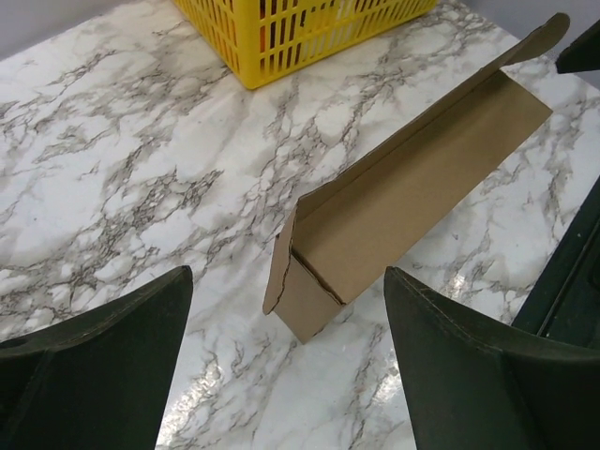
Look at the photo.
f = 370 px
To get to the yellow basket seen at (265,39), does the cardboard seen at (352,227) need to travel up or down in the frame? up
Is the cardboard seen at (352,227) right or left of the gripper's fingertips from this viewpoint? right
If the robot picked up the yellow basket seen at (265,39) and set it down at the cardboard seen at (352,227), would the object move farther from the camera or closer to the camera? closer
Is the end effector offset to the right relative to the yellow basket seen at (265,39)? Yes.
